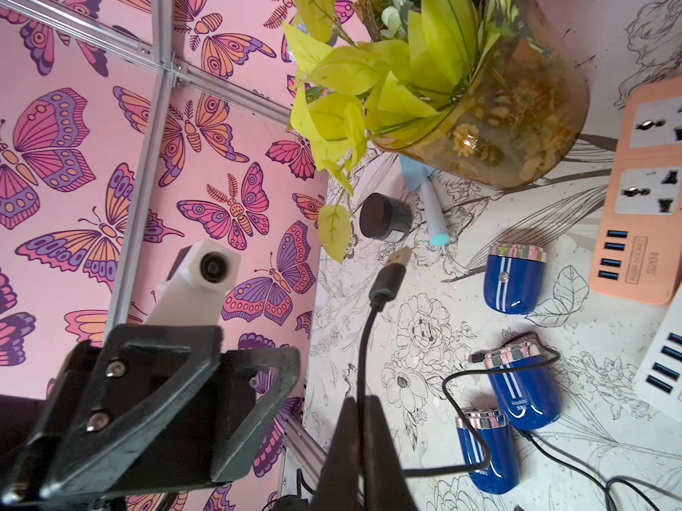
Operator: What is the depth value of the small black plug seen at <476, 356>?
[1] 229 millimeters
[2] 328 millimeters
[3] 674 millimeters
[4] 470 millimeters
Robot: [2] 328 millimeters
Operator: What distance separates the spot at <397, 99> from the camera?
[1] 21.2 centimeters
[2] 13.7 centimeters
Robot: [1] 21.2 centimeters
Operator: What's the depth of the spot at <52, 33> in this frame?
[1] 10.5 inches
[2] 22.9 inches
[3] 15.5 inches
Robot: [2] 22.9 inches
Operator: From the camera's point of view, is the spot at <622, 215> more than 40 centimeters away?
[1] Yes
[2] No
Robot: [2] No
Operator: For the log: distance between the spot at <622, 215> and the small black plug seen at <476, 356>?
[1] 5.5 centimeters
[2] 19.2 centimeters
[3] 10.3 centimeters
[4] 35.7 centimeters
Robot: [2] 19.2 centimeters
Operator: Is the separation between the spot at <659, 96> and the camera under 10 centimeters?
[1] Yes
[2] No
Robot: [2] No
